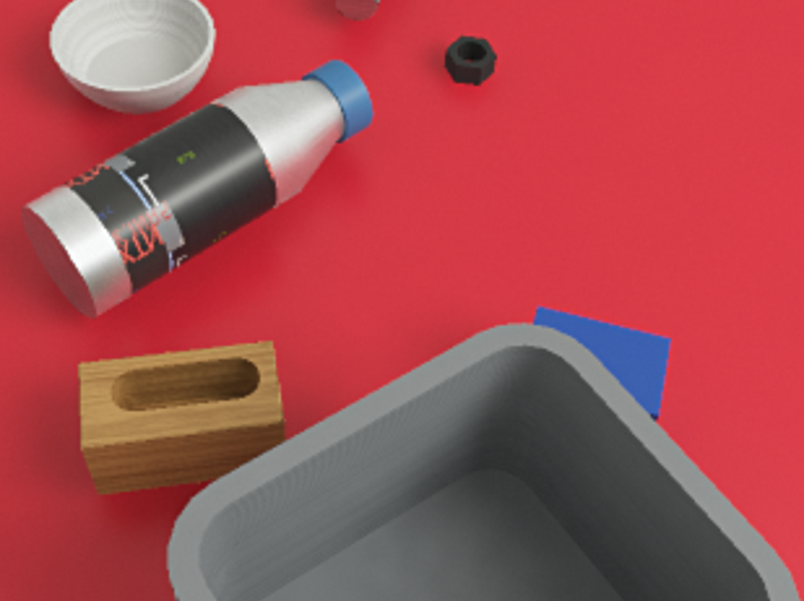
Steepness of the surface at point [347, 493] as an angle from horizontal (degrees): 90 deg
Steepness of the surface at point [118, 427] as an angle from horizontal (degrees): 2 deg
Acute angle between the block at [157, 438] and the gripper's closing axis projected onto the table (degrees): 10 deg
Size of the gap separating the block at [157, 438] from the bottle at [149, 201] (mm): 30 mm
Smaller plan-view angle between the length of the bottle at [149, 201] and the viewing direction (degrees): 43 deg
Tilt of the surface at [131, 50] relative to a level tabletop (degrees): 2 deg
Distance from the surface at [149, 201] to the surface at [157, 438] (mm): 89 mm
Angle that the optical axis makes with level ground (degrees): 53 deg
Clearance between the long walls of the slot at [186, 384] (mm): 16 mm
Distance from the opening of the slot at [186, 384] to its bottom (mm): 22 mm
